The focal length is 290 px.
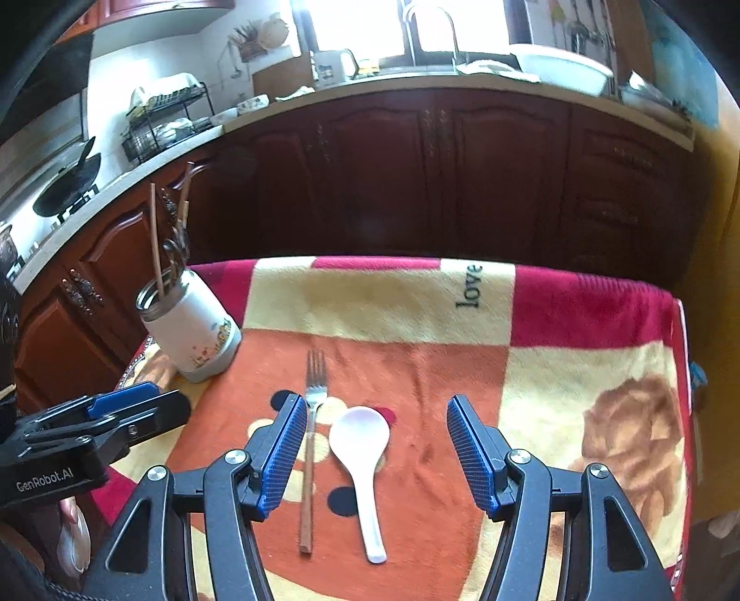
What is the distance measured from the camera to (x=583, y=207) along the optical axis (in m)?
0.670

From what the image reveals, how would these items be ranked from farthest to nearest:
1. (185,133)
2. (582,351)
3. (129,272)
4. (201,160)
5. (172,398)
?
(185,133) → (201,160) → (129,272) → (582,351) → (172,398)

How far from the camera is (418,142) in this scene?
2.389 feet

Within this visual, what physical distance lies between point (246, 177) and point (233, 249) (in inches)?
12.30

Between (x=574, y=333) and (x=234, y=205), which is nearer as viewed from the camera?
(x=574, y=333)

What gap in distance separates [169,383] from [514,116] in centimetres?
99.3

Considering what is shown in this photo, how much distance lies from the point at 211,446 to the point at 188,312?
0.491ft

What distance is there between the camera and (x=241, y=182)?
0.993 m

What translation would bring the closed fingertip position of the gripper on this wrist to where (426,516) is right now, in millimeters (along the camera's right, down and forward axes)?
(42, 114, 61)

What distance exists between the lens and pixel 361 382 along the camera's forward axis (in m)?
0.288

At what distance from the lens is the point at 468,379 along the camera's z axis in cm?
26.5

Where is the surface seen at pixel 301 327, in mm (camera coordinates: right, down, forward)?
(-86, -2, 341)

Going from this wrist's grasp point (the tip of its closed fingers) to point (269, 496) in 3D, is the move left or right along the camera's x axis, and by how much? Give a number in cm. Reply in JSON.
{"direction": "left", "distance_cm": 3.1}

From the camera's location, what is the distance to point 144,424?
9.6cm

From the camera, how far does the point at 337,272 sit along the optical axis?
337 mm

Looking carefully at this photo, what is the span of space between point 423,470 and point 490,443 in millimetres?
158

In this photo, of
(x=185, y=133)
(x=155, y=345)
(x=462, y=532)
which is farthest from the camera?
(x=185, y=133)

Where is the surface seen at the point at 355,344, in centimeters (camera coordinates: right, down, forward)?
(-1.8, 1.7, 31.6)

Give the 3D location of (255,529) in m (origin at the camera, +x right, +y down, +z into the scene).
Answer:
(-0.105, 0.181, 0.196)

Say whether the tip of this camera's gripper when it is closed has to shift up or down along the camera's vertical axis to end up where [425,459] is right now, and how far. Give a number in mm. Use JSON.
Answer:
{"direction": "down", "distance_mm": 76}

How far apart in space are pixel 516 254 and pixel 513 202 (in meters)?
0.205

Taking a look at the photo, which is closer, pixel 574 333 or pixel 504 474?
pixel 504 474

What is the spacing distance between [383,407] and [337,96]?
0.887m

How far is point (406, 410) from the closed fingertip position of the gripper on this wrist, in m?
0.139

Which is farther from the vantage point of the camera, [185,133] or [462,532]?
[185,133]

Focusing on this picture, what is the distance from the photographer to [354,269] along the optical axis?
0.332 m

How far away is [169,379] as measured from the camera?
1.090 feet
